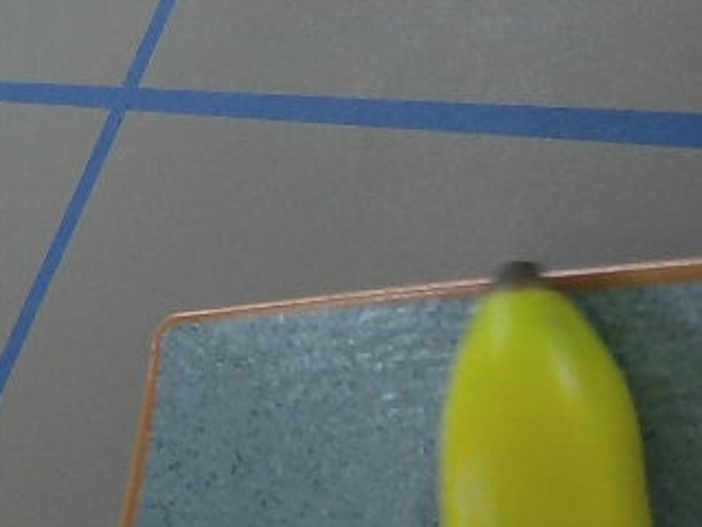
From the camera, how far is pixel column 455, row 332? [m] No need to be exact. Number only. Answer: 0.22
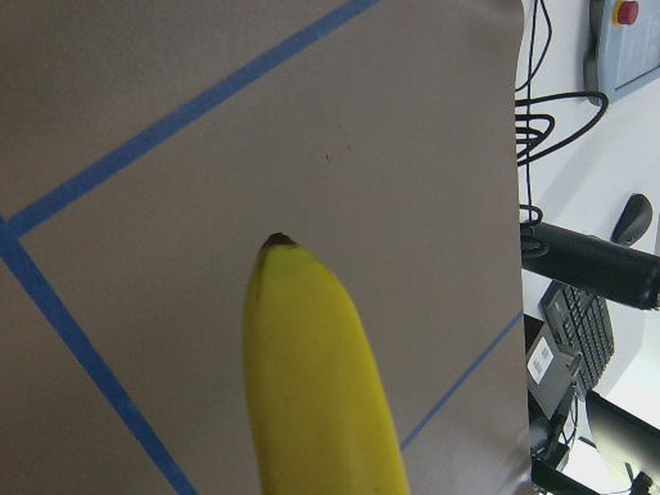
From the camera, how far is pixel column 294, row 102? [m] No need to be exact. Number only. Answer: 0.35
